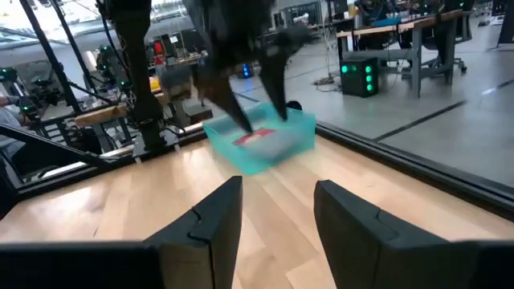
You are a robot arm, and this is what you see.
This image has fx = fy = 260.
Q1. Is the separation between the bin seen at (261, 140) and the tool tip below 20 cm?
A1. Nope.

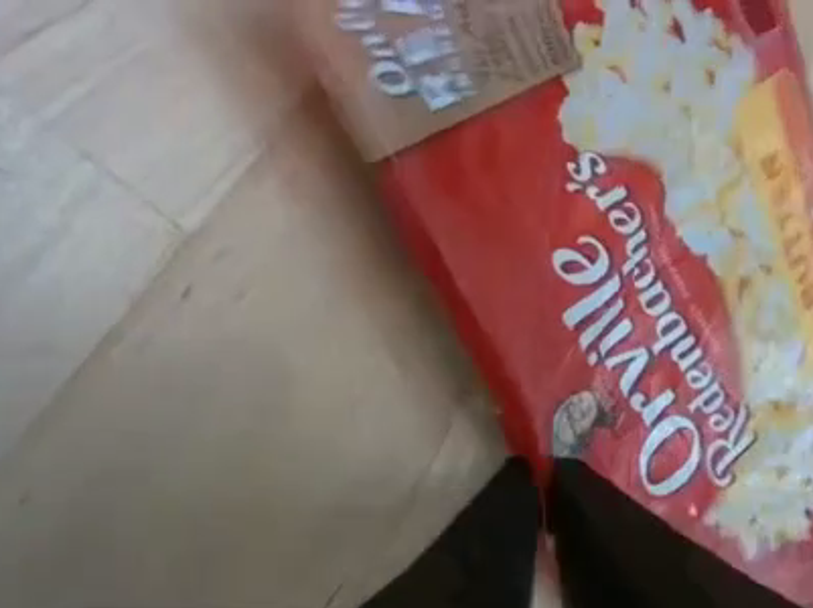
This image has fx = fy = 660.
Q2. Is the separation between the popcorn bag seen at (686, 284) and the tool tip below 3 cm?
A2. Nope.

